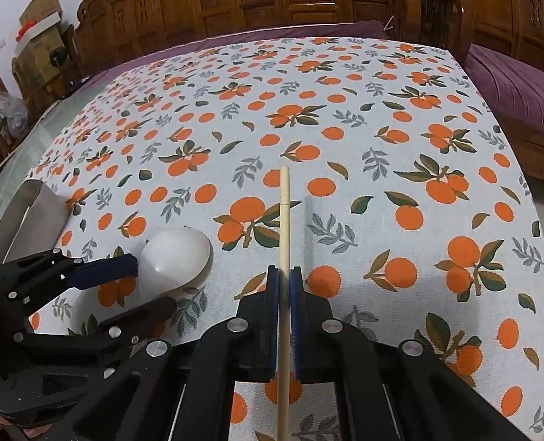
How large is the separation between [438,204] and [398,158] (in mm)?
56

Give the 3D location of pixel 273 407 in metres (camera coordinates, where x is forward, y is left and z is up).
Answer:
(0.117, 0.000, -0.105)

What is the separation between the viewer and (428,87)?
10.22 inches

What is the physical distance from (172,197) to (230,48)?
0.424 metres

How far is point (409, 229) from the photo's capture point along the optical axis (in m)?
0.162

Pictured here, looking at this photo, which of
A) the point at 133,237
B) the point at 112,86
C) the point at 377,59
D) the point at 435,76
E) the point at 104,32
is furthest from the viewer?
the point at 104,32

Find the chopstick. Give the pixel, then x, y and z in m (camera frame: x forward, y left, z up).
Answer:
(284, 222), at (0.142, -0.007, -0.001)

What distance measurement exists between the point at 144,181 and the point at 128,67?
1.337 m

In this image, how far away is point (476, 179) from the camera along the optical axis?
171mm

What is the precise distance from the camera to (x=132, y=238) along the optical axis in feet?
0.677

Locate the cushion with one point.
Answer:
[532,104]

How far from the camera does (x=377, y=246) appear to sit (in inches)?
6.32

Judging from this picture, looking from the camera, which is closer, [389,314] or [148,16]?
[389,314]

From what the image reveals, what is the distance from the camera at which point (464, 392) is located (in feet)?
0.137

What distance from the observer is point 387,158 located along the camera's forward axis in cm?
20.3

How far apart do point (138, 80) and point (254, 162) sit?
0.486 meters

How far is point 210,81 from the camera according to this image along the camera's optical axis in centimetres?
36.4

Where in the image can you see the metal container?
(29, 214)

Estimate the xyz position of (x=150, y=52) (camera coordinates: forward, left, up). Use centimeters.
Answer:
(115.3, 72.9, 97.3)

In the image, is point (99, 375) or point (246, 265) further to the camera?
point (246, 265)
